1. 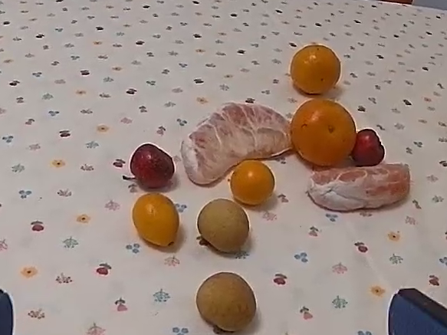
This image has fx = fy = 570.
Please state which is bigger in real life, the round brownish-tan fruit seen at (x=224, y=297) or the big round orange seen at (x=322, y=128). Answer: the big round orange
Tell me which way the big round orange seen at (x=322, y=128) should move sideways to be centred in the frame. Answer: left
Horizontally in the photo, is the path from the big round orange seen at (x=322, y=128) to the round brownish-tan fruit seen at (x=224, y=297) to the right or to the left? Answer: left
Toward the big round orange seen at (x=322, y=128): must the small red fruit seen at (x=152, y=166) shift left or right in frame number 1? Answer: right
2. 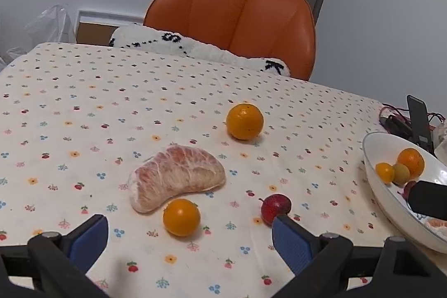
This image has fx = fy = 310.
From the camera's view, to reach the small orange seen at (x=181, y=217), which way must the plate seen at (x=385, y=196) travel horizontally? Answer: left
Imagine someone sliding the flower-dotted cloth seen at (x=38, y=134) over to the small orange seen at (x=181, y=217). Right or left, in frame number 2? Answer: right
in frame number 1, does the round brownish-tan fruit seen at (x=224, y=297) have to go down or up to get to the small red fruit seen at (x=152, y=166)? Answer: up
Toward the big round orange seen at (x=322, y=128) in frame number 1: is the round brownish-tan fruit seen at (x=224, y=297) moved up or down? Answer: up
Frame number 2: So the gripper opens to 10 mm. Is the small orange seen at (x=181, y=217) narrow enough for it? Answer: nope
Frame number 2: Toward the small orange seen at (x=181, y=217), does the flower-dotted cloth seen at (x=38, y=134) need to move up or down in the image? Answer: down
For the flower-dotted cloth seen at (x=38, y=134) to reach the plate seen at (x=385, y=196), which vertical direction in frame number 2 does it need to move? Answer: down
